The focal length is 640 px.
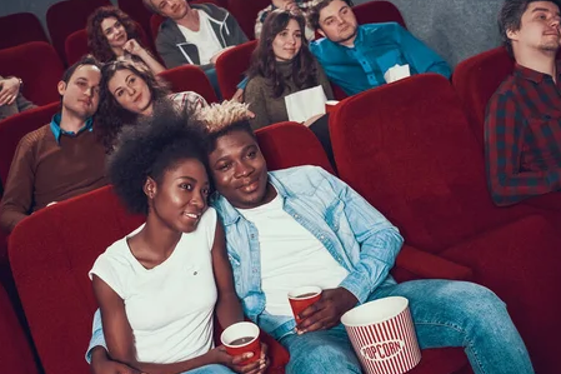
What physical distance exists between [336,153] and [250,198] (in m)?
0.37

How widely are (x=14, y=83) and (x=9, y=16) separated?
4.85 ft

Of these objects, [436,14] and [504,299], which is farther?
[436,14]

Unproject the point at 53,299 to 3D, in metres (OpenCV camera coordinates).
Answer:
(-0.52, 0.25, 1.44)

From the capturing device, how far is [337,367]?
49.6 inches

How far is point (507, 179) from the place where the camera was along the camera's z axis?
5.99 feet

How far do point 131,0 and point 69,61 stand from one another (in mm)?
1009

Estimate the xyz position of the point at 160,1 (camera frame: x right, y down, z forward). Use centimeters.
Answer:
(-64, -99, 340)

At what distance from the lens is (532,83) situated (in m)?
1.95

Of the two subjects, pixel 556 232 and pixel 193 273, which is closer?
pixel 193 273

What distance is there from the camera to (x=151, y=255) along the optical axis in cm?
141

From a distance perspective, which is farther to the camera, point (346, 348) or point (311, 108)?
point (311, 108)

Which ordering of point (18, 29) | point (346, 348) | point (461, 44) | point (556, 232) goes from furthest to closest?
point (18, 29), point (461, 44), point (556, 232), point (346, 348)

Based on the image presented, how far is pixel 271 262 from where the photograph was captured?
1.54m

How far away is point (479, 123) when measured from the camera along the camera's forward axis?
6.60 ft

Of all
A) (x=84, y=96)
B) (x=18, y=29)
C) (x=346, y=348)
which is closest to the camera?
(x=346, y=348)

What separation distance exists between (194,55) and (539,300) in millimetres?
2378

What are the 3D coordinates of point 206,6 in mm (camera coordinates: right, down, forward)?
(-414, -1011, 3594)

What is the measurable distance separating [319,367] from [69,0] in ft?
12.1

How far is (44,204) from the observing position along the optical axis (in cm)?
214

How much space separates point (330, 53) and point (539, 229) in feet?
4.55

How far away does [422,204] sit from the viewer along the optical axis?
181 cm

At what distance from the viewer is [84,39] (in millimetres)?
3588
